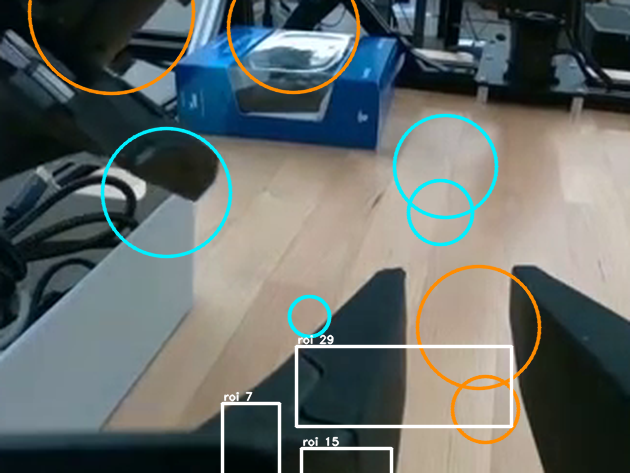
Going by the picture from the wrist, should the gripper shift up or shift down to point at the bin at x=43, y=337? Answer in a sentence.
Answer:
Shift down.
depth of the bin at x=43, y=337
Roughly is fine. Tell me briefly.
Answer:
Looks like 0.22 meters.
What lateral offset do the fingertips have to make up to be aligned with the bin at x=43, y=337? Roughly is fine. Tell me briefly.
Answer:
For the bin at x=43, y=337: 0.14 meters left.
